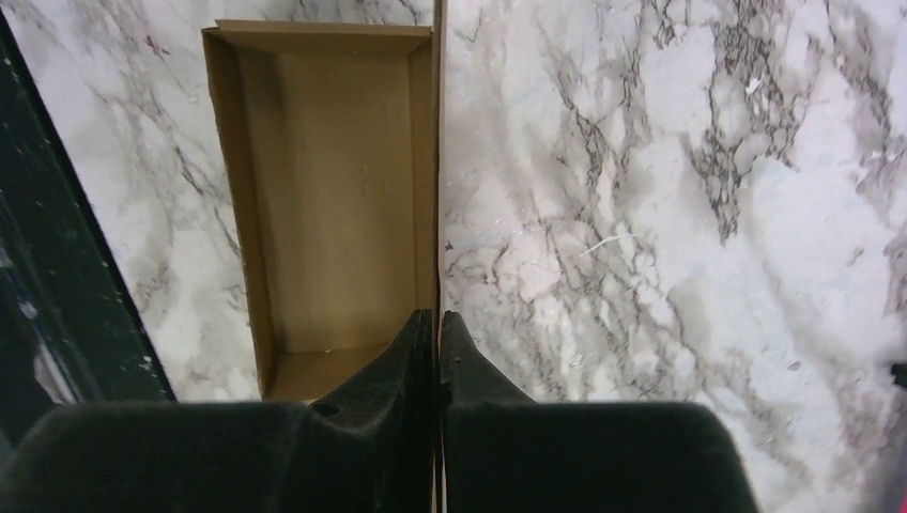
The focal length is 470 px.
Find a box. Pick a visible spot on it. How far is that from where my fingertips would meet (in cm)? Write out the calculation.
Where the fingertips would meet: at (440, 318), depth: about 14.9 cm
Box: at (325, 96), depth: about 25.6 cm
Forward = object depth - fingertip depth = 25.6 - 14.9 = 10.7 cm
Right of the fingertips: about -6.7 cm
Down from the fingertips: about -10.9 cm
Straight-line distance = sqrt(forward^2 + right^2 + down^2) = sqrt(10.7^2 + (-6.7)^2 + (-10.9)^2) = 16.7 cm
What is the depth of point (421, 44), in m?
0.233
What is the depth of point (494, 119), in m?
0.265
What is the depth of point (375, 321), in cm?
30.2
